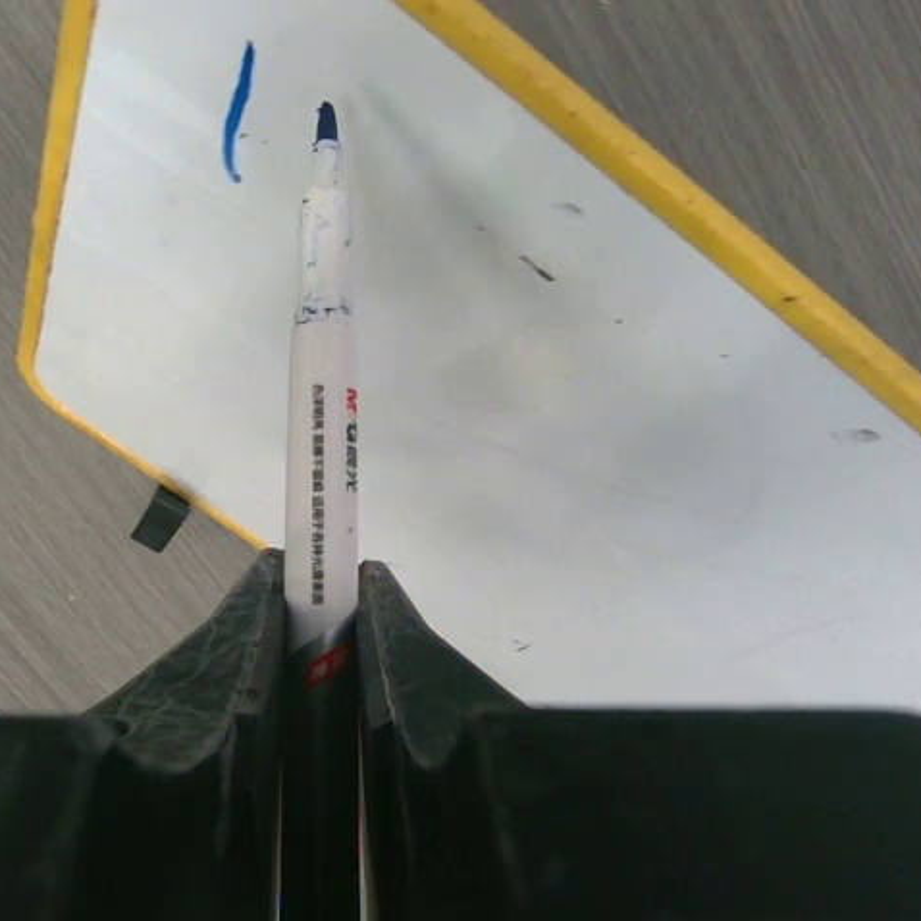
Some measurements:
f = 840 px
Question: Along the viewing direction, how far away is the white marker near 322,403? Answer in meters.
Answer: 0.117 meters

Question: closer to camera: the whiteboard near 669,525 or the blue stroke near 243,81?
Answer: the blue stroke

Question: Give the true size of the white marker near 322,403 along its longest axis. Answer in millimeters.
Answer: 80 millimeters

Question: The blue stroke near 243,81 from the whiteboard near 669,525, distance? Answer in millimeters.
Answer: 128 millimeters

